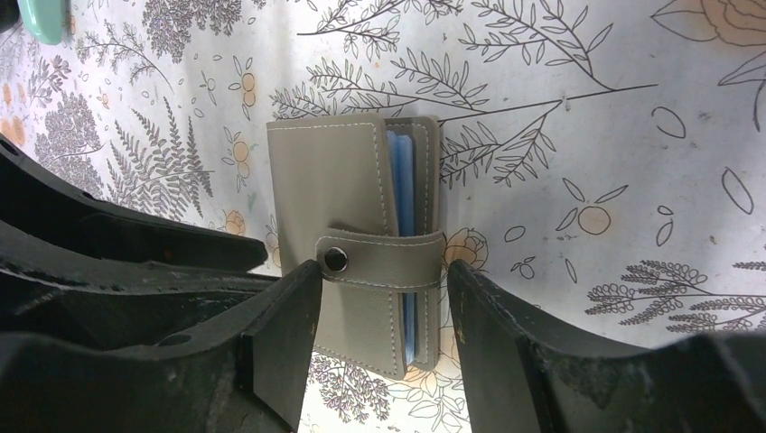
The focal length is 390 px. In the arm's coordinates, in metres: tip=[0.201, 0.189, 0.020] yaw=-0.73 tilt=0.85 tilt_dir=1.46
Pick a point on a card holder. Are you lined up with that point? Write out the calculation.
Card holder: pixel (328, 151)
Spot straight below the gripper: (384, 268)
Error right in the picture ≈ -0.021 m
Error up in the picture ≈ 0.044 m
Picture right, in the arm's axes = (cos(yaw), sin(yaw)) = (cos(-0.73), sin(-0.73)) = (0.745, -0.667)
Picture up, in the arm's axes = (-sin(yaw), cos(yaw)) = (0.667, 0.745)
Move = error right × picture right + error up × picture up = -0.021 × (0.745, -0.667) + 0.044 × (0.667, 0.745) = (0.014, 0.047) m
New position = tip + move = (0.201, 0.189) + (0.014, 0.047) = (0.215, 0.236) m
Distance to move = √(0.014² + 0.047²) = 0.049 m
Lined up (within 0.02 m)? 0.049 ≥ 0.02, so no
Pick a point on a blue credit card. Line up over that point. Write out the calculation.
Blue credit card: pixel (400, 142)
Spot straight below the gripper: (384, 268)
Error right in the picture ≈ 0.003 m
Error up in the picture ≈ 0.047 m
Picture right, in the arm's axes = (cos(yaw), sin(yaw)) = (cos(-0.73), sin(-0.73)) = (0.745, -0.667)
Picture up, in the arm's axes = (-sin(yaw), cos(yaw)) = (0.667, 0.745)
Move = error right × picture right + error up × picture up = 0.003 × (0.745, -0.667) + 0.047 × (0.667, 0.745) = (0.034, 0.033) m
New position = tip + move = (0.201, 0.189) + (0.034, 0.033) = (0.235, 0.222) m
Distance to move = √(0.034² + 0.033²) = 0.047 m
Lined up before moving (within 0.02 m)? 0.047 ≥ 0.02, so no
